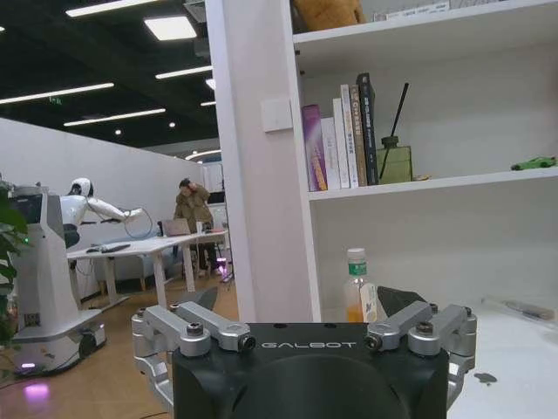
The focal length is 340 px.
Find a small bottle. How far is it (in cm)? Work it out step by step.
Pixel: (361, 307)
Endpoints: (345, 286), (372, 284)
Apparent size = √((372 - 345)² + (286 - 284)²) = 27 px
True size ≈ 6.2 cm
Depth = focal length · true size / apparent size = 340 · 6.2 / 27 = 78.1 cm
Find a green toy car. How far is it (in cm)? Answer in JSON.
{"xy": [539, 161], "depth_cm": 73.5}
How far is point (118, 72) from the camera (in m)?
5.800
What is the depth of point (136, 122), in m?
6.969
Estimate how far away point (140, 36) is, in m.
5.484
